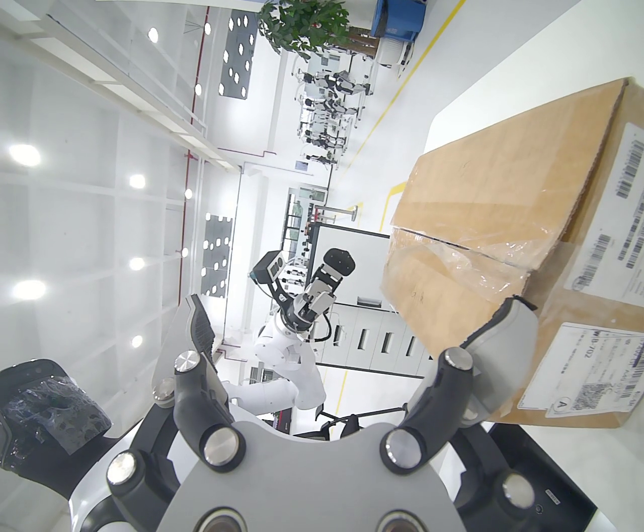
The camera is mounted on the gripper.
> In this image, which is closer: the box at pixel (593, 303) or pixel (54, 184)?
The box at pixel (593, 303) is closest.
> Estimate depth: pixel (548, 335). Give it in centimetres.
Pixel (548, 335) sits about 16.3 centimetres away.
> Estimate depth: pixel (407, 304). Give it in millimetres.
Pixel (407, 304) sits about 339 millimetres away.
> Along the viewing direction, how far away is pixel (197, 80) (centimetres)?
I'd estimate 522.1 centimetres.
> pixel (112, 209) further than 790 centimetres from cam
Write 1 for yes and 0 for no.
0
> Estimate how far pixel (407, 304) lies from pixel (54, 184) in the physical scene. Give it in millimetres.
It's about 4870 millimetres.
